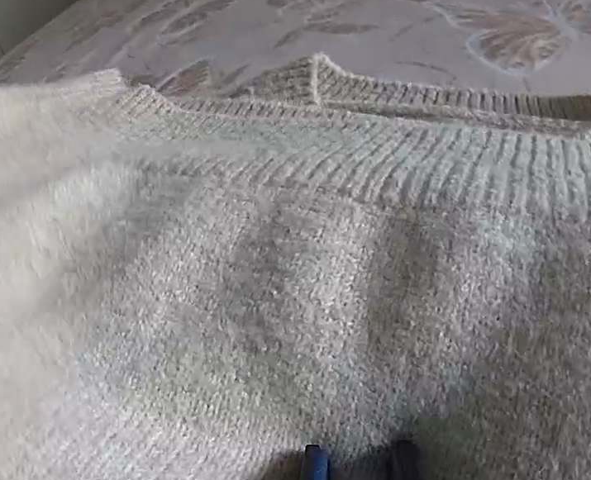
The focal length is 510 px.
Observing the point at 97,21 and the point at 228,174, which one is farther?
the point at 97,21

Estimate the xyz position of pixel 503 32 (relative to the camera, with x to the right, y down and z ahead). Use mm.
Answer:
(112, -123, 259)

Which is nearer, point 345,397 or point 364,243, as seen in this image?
point 345,397

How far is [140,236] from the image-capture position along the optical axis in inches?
6.46

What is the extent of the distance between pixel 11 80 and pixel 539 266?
0.635 m

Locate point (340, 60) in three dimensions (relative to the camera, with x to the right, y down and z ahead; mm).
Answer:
(23, -100, 272)

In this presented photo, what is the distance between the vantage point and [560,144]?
15.4cm

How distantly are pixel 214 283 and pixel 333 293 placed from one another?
3.5 centimetres

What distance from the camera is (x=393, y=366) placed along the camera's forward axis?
0.114m

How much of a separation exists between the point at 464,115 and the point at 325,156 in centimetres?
6.9

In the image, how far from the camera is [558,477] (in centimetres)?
8.3

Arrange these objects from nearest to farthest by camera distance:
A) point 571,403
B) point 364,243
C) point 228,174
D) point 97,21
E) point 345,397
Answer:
point 571,403, point 345,397, point 364,243, point 228,174, point 97,21

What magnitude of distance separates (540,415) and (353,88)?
177 millimetres

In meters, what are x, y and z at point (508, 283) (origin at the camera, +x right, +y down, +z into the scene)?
(0.052, 0.010, 0.118)

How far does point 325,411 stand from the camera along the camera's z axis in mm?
112

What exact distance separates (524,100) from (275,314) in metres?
0.148

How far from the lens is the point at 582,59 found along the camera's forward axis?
222mm

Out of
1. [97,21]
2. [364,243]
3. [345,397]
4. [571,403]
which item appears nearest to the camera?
[571,403]

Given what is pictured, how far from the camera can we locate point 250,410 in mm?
116

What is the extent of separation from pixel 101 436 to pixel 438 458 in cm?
8.1

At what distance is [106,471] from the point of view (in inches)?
4.23

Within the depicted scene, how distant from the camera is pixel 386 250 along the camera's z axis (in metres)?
0.137

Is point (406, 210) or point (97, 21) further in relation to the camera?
point (97, 21)
